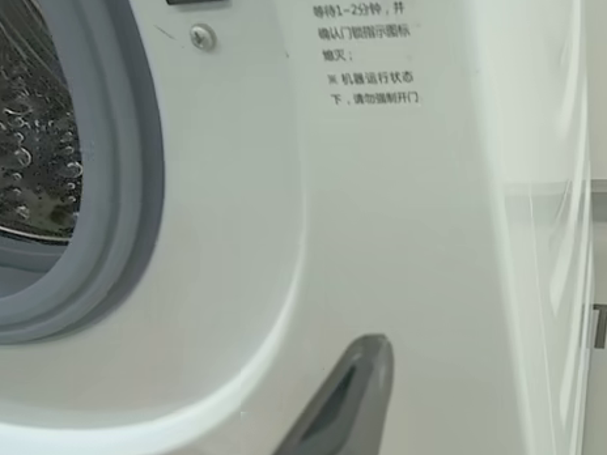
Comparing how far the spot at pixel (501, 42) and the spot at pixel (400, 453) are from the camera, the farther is the spot at pixel (400, 453).
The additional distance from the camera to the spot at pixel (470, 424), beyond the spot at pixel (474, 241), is 0.05 m.
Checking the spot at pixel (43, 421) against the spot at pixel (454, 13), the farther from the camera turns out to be the spot at pixel (43, 421).
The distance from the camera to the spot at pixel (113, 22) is 0.26 m.
